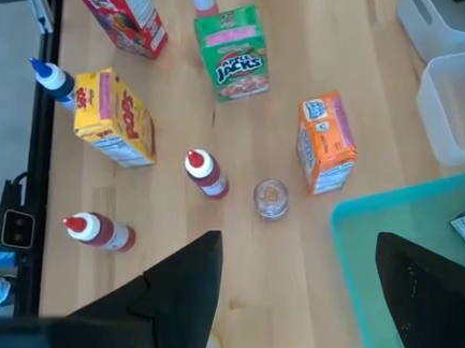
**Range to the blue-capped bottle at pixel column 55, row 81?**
The distance between the lens and the blue-capped bottle at pixel column 55, row 81 is 40.8 cm.

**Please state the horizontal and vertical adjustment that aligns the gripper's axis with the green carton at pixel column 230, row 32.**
The gripper is lined up with the green carton at pixel column 230, row 32 once it moves 5.4 cm to the left and 8.0 cm up.

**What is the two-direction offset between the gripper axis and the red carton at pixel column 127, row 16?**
To center the red carton at pixel column 127, row 16 on the tool axis, the gripper moves 19.2 cm to the left and 10.4 cm up.

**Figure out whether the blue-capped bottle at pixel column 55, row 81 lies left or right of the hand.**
Relative to the gripper, the blue-capped bottle at pixel column 55, row 81 is on the left.

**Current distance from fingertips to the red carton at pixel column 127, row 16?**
The red carton at pixel column 127, row 16 lies roughly 44.8 cm from the fingertips.

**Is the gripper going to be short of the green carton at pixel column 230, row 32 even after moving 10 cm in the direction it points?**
Yes.

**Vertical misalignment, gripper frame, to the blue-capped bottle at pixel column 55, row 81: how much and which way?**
In the gripper's frame, the blue-capped bottle at pixel column 55, row 81 sits relative to its pointing line, up or down, at 3.0 cm up.

